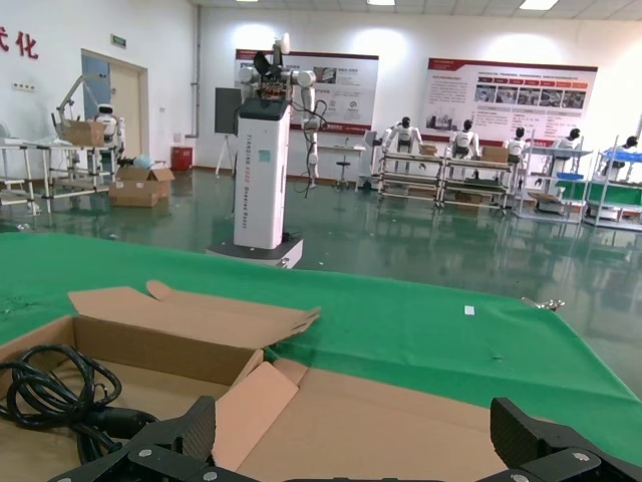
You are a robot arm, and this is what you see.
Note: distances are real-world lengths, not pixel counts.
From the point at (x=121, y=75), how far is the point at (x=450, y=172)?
around 5.24 meters
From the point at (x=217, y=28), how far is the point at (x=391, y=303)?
around 7.41 meters
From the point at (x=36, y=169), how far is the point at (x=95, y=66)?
around 1.86 meters
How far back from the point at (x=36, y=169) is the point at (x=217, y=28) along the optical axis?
around 2.18 meters
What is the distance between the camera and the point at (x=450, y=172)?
around 6.10 meters
